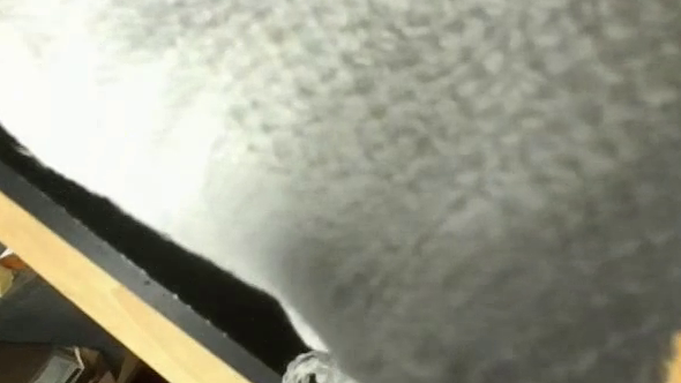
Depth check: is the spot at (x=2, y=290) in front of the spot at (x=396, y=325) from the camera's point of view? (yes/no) No.
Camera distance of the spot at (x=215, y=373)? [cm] 44.9
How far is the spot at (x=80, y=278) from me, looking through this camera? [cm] 44.0
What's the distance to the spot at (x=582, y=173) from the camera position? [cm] 10.8
